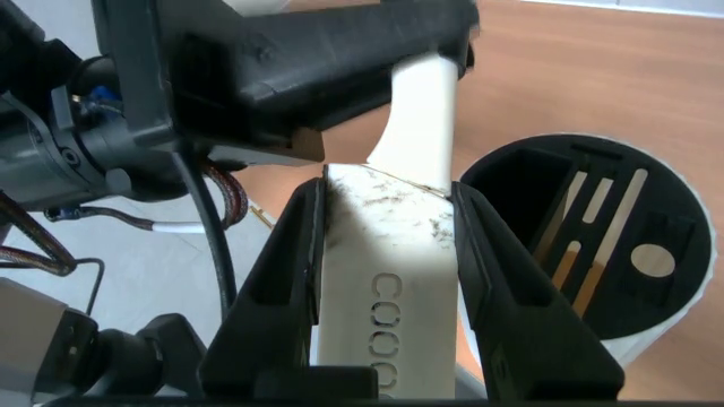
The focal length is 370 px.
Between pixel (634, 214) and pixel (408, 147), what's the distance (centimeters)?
roughly 17.3 centimeters
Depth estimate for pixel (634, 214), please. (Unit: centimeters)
Somewhere near 22.1 centimeters.
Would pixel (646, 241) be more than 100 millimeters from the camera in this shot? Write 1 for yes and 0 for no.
1
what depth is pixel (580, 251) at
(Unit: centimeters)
Roughly 22.5 centimeters.
